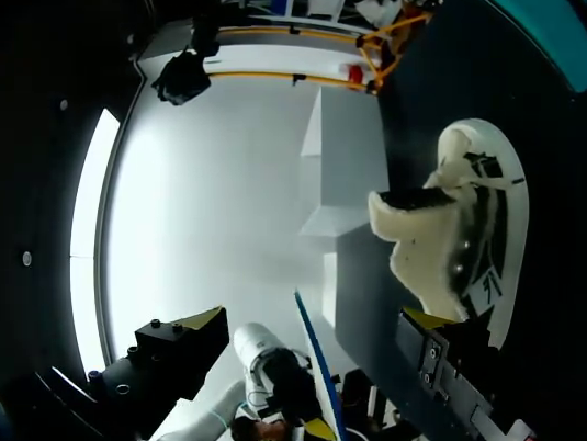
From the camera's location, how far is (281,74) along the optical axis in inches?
50.36

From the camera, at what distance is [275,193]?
168.5 cm

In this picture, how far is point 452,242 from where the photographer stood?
13.7 centimetres

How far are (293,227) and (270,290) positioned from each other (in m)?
0.471

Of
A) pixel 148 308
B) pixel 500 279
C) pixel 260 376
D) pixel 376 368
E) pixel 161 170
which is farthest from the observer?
pixel 161 170

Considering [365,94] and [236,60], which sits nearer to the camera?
[365,94]

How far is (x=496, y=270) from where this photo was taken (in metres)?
0.131

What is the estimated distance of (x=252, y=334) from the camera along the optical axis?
445 mm

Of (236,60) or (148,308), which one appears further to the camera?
(236,60)

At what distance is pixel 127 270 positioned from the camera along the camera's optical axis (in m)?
1.550

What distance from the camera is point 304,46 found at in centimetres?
168.1

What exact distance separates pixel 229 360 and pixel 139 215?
1.342 metres

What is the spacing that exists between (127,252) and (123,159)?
0.885 meters

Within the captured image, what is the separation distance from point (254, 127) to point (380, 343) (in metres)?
1.783

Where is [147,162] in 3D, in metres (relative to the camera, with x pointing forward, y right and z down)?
(1.705, -1.292, -0.514)

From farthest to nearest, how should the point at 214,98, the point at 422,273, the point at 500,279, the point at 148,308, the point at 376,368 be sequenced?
the point at 214,98
the point at 148,308
the point at 376,368
the point at 422,273
the point at 500,279

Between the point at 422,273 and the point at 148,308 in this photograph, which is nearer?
the point at 422,273

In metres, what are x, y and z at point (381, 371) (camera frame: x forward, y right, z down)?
(0.382, 0.177, 0.315)

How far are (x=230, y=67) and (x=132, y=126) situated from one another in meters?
1.169

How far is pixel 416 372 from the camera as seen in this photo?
0.880 ft

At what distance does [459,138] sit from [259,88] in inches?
83.38

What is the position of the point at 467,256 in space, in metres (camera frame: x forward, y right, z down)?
(0.136, 0.130, 0.026)

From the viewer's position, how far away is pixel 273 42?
166.9 centimetres
